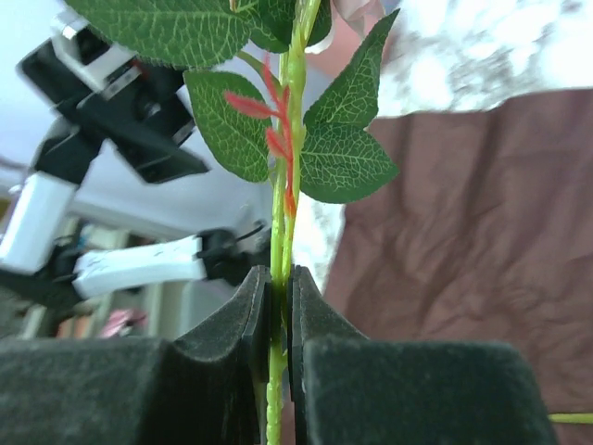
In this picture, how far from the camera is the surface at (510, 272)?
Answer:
31.3cm
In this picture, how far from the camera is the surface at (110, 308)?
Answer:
229.3cm
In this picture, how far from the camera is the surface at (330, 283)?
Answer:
50.4cm
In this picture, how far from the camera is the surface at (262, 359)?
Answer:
9.3cm
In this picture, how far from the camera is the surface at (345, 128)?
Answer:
13.2cm
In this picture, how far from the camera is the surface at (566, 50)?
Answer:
33.4cm
